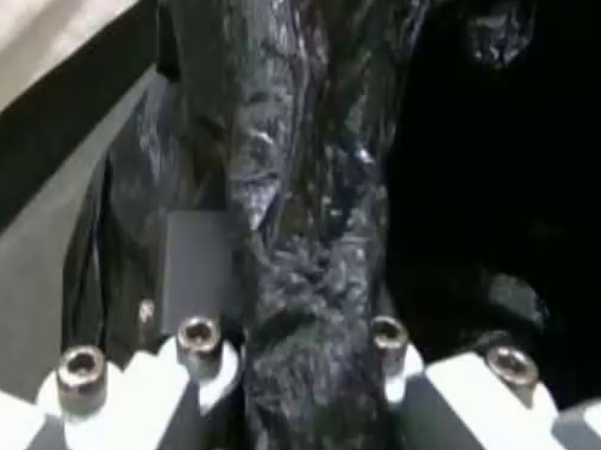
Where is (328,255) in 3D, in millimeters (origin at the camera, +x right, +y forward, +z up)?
(4, 100, -4)

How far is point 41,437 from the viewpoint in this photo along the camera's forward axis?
0.08 meters

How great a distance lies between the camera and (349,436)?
0.300ft

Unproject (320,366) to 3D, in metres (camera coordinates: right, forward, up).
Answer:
(0.003, 0.093, -0.016)

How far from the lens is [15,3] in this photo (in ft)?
1.03

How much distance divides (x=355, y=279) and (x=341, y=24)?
34 millimetres

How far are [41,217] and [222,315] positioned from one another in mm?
361

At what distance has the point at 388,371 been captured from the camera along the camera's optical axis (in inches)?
3.98

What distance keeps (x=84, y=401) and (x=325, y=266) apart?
0.04 meters

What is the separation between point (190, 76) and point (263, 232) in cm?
4.2

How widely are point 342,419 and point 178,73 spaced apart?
7.6cm

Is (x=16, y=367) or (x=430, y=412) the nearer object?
(x=430, y=412)

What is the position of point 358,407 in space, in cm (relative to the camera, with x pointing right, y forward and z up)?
(0.8, 9.3, -2.1)

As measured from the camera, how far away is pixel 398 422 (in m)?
0.10

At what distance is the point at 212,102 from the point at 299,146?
0.091ft

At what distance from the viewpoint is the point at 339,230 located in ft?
0.33

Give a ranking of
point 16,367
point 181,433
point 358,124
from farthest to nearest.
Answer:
point 16,367, point 358,124, point 181,433

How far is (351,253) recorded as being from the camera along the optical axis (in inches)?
3.96

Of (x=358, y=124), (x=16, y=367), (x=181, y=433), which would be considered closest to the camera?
(x=181, y=433)

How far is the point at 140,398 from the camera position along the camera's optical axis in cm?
8.3

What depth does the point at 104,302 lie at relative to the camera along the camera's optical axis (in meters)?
0.15

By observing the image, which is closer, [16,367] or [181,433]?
[181,433]
